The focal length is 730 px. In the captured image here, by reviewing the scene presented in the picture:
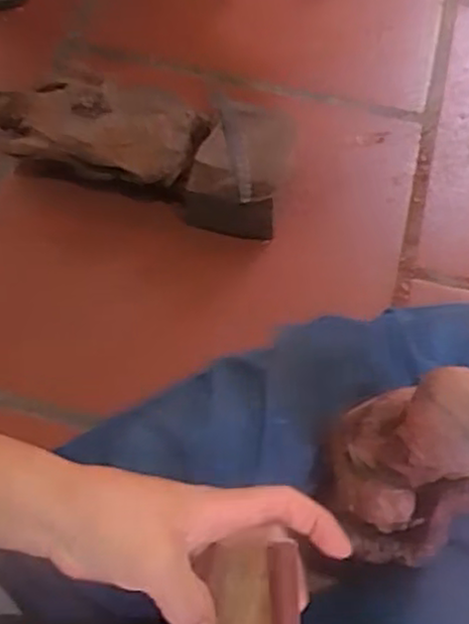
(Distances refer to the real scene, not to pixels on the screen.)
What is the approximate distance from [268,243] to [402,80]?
0.345 metres

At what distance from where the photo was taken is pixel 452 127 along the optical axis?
0.957 meters

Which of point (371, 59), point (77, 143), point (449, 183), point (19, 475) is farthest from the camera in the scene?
point (371, 59)

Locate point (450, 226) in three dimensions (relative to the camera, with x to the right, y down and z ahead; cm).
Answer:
(27.0, -10.7, 88.8)

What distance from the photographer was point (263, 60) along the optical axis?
3.513 ft

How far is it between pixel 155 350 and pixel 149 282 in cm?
8.1

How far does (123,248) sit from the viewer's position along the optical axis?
0.879m

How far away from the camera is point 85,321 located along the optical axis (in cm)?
86.9

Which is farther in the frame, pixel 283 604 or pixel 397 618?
pixel 397 618

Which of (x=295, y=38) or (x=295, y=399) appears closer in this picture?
(x=295, y=399)

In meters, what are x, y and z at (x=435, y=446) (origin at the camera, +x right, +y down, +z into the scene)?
(0.095, 0.063, 0.344)

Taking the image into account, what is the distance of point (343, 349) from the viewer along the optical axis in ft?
1.802

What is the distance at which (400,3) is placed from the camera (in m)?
1.071

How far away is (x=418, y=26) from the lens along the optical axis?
1050 mm

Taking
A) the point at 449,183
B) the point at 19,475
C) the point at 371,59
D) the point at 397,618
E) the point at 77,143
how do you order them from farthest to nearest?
the point at 371,59
the point at 449,183
the point at 77,143
the point at 397,618
the point at 19,475

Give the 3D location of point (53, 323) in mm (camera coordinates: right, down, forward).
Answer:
(-209, 11, 866)

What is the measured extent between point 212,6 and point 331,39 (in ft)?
0.633

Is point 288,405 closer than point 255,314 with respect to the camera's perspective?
Yes

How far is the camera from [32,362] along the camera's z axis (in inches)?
33.67

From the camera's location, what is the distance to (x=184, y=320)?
0.866 metres

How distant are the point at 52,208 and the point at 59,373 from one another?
0.651 feet

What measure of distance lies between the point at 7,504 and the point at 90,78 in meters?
0.642

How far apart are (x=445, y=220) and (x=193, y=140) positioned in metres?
0.329
